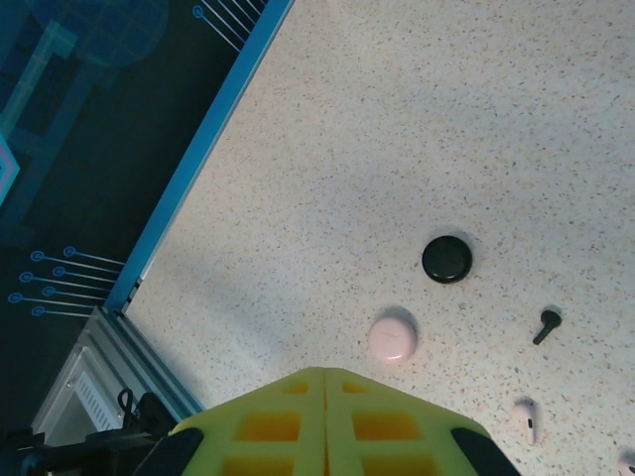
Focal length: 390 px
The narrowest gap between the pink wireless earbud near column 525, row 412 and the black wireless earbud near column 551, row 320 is 1.9 inches.
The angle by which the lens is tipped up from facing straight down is 34°.
